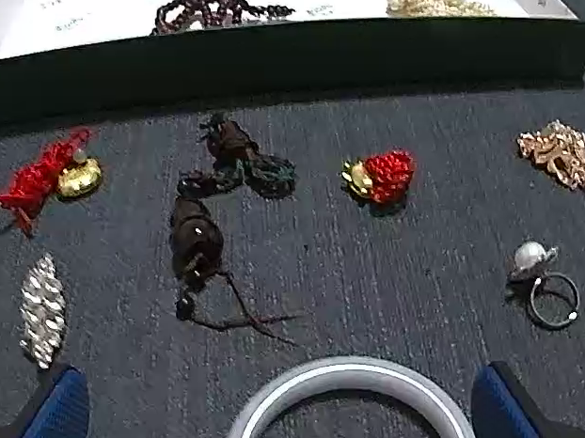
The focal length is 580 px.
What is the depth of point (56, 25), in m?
0.319
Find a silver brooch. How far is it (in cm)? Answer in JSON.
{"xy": [43, 304], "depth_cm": 17.6}
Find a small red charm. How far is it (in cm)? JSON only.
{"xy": [383, 177], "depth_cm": 20.8}
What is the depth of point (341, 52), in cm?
24.9
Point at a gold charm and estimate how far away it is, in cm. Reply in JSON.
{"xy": [561, 147], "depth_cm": 22.5}
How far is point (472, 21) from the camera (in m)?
0.242
